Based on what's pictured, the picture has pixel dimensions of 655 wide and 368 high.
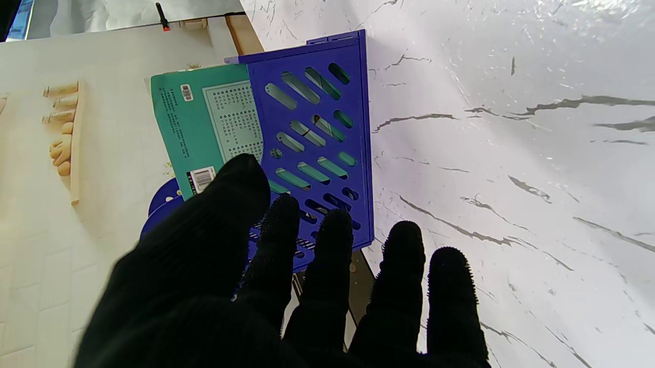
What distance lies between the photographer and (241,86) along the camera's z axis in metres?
0.29

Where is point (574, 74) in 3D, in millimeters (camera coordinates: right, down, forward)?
(120, -55, 127)

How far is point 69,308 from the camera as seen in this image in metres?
0.52

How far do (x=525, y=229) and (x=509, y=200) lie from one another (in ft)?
0.07

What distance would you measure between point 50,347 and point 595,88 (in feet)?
2.50

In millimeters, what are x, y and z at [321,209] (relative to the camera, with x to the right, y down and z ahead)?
(6, 20, 343)

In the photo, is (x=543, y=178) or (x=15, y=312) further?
(x=15, y=312)

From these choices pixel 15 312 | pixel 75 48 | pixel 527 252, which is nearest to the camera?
pixel 527 252

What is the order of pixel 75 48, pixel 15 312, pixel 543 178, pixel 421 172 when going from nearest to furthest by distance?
pixel 543 178 → pixel 421 172 → pixel 15 312 → pixel 75 48

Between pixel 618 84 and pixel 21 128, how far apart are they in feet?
3.70

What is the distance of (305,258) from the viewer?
36.2cm

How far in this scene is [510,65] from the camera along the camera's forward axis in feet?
0.50

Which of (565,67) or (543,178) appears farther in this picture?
(543,178)

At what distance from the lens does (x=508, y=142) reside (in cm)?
16.8

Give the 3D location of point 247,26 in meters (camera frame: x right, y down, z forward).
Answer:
(-0.257, -0.619, 1.036)

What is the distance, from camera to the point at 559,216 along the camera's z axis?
0.15 metres

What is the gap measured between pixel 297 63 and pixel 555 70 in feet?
0.65

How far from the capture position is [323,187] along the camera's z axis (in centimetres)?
32.9

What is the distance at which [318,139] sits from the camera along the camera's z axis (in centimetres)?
30.8

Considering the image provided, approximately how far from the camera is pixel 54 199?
638 millimetres

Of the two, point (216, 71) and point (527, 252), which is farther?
point (216, 71)

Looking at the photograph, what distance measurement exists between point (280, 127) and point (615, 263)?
0.26 meters
